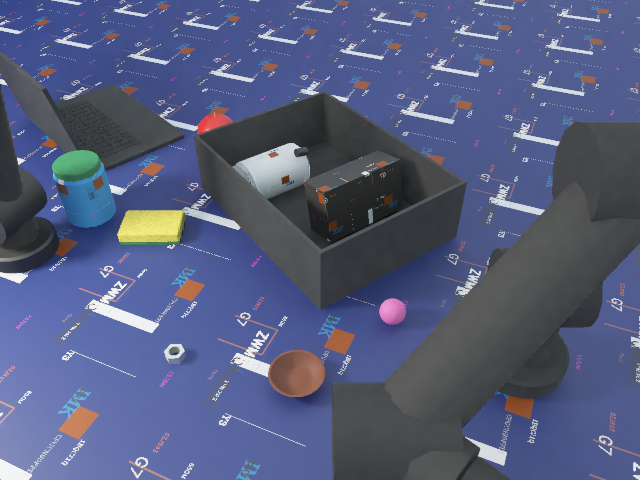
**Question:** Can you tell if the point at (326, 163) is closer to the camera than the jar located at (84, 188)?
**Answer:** Nope

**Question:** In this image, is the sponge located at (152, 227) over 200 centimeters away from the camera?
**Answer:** Nope

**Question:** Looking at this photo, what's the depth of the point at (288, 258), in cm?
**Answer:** 94.6 centimeters

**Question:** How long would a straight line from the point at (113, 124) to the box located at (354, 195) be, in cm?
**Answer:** 64.1 centimeters

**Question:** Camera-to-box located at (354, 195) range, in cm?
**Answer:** 100.9 centimeters

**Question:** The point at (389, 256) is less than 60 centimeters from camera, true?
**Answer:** Nope

